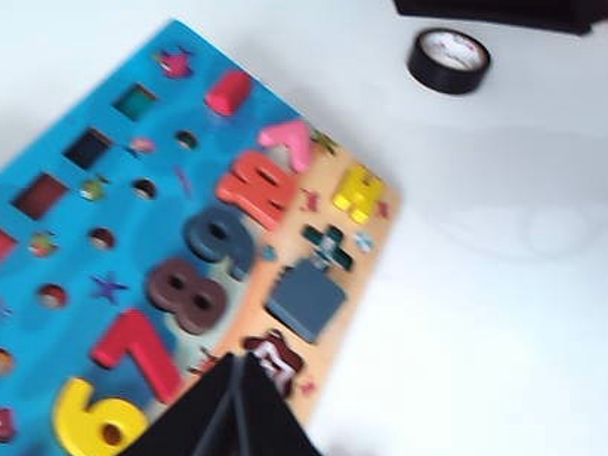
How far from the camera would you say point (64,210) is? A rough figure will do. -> About 287 millimeters
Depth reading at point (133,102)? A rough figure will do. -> About 332 millimeters
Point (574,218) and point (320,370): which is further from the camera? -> Point (574,218)
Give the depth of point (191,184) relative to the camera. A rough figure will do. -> About 321 millimeters
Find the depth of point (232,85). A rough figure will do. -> About 354 millimeters
